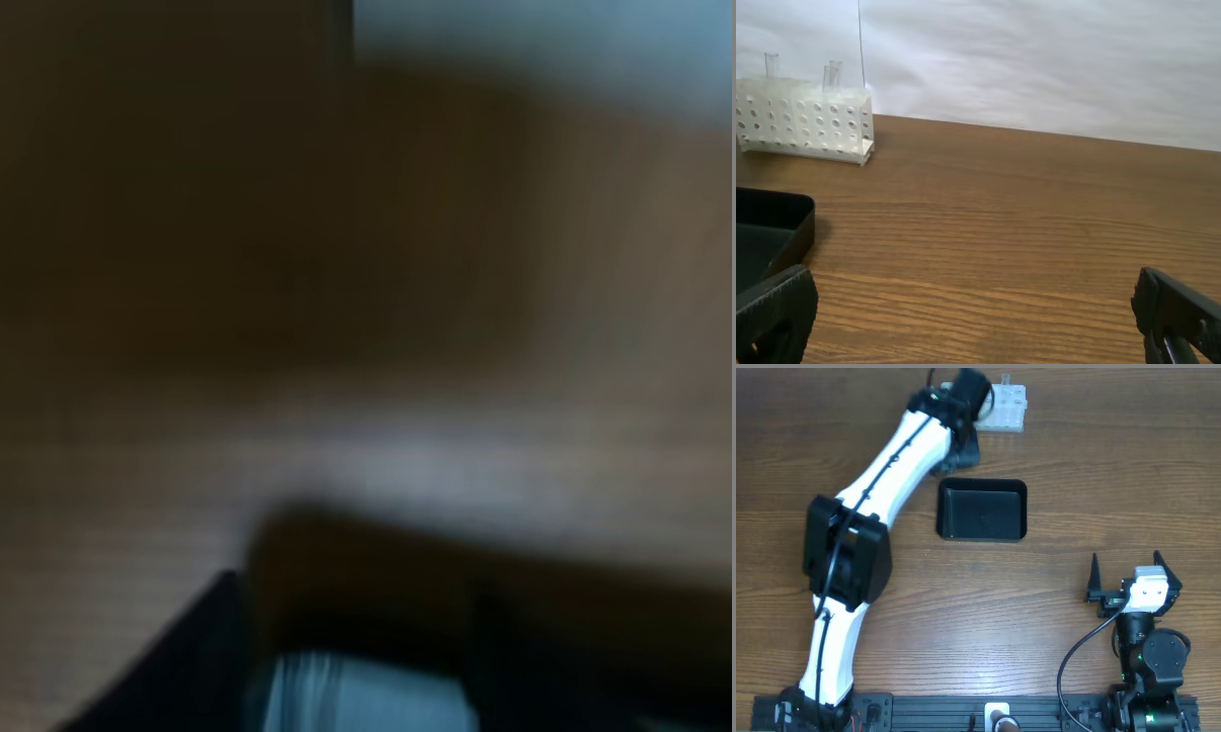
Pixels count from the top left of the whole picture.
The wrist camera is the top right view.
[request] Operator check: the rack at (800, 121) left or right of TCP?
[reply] Left, as far as I can tell.
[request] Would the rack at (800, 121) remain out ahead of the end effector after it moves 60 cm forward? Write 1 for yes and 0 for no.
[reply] 0
